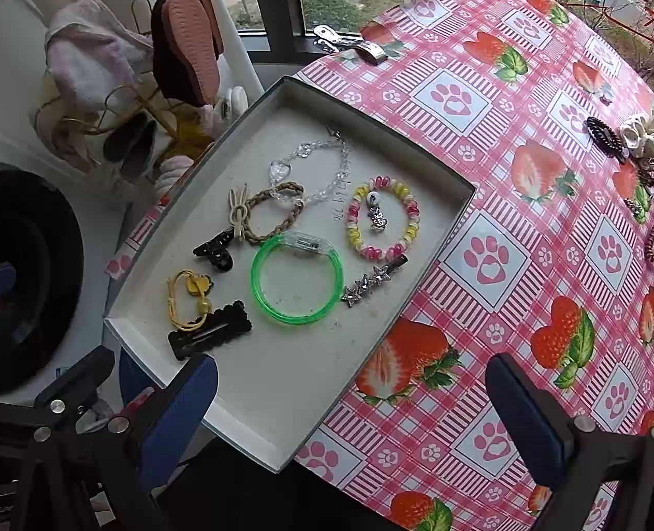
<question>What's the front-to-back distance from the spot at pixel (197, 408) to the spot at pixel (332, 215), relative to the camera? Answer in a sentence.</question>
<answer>With the spot at pixel (197, 408) set to zero depth, the spot at pixel (332, 215) sits at 18.6 centimeters.</answer>
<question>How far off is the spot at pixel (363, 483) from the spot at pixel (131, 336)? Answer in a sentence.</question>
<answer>The straight-line distance between the spot at pixel (131, 336) and the spot at pixel (363, 483) is 26.2 centimeters.</answer>
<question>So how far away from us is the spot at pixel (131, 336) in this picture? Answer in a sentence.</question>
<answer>The estimated depth of the spot at pixel (131, 336) from the camera is 26.3 centimeters.</answer>
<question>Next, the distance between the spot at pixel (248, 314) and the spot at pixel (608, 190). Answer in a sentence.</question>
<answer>The actual distance between the spot at pixel (248, 314) and the spot at pixel (608, 190) is close to 43.8 centimeters.</answer>
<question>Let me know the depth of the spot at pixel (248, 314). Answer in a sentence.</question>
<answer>From where the picture was taken, the spot at pixel (248, 314) is about 27.0 centimeters away.</answer>
